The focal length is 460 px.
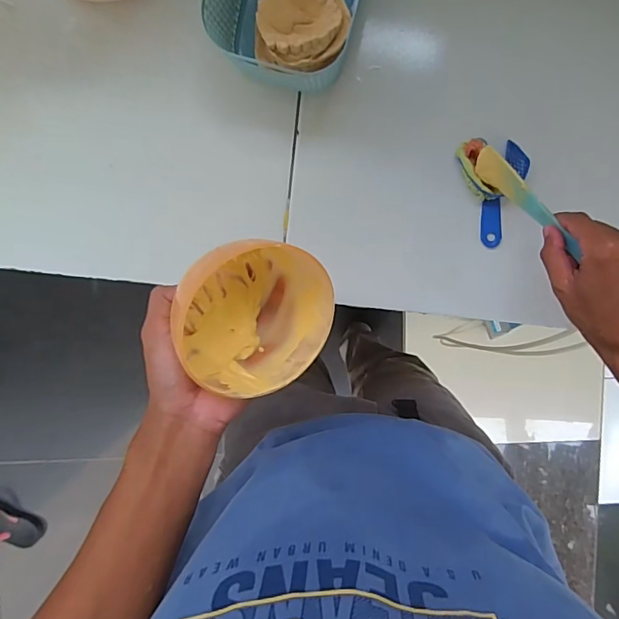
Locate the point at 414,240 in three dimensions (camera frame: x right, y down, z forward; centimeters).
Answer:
(11.2, -7.3, 46.0)

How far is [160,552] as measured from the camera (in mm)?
349

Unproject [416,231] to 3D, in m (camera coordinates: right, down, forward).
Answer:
(0.113, -0.082, 0.459)

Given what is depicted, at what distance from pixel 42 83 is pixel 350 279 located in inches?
13.43

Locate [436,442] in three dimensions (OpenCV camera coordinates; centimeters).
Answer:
(11.8, 12.0, 41.4)

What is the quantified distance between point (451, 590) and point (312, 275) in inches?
8.97

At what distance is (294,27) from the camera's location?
0.395m

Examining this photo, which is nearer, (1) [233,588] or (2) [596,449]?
(1) [233,588]

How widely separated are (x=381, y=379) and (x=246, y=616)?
0.578m

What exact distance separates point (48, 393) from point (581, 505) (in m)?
1.633

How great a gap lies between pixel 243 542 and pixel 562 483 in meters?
1.370

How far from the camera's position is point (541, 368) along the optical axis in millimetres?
1305

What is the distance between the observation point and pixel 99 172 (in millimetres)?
464

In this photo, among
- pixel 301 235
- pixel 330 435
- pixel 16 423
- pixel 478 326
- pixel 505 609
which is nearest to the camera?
pixel 505 609

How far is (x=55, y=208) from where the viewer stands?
0.471 m

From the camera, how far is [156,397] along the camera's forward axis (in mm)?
357

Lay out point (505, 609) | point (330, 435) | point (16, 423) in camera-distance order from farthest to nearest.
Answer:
point (16, 423) → point (330, 435) → point (505, 609)

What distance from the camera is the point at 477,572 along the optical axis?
0.913 ft

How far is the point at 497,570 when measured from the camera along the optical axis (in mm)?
281

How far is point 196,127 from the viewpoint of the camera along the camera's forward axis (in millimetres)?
455

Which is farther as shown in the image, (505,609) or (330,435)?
(330,435)

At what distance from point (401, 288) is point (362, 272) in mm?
44

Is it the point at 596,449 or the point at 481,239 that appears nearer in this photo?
the point at 481,239
